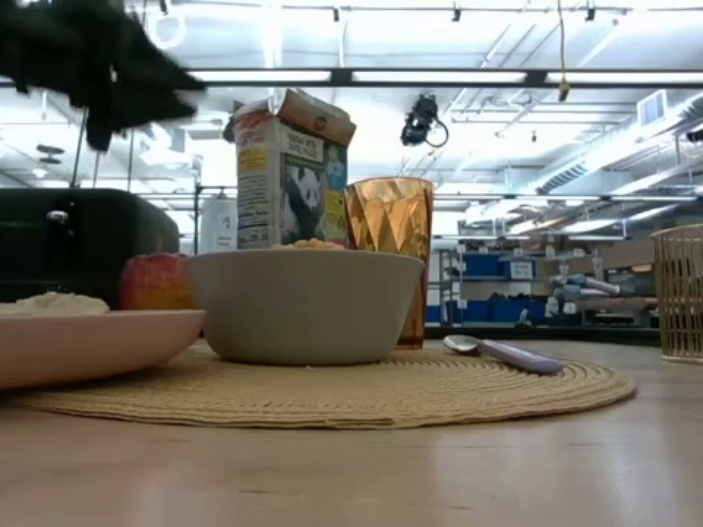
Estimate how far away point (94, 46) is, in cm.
32.8
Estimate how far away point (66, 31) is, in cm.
36.5
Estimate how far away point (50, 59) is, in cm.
36.2
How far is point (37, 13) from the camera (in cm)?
36.4
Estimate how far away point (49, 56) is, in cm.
36.1
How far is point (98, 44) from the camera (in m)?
0.326
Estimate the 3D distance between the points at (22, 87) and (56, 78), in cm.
3.5
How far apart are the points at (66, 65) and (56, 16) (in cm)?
4.5
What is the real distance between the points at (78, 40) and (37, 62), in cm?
5.8
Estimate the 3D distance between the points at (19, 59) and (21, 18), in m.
0.032
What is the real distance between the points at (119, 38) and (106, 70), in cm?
4.6
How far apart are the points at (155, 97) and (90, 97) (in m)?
0.055
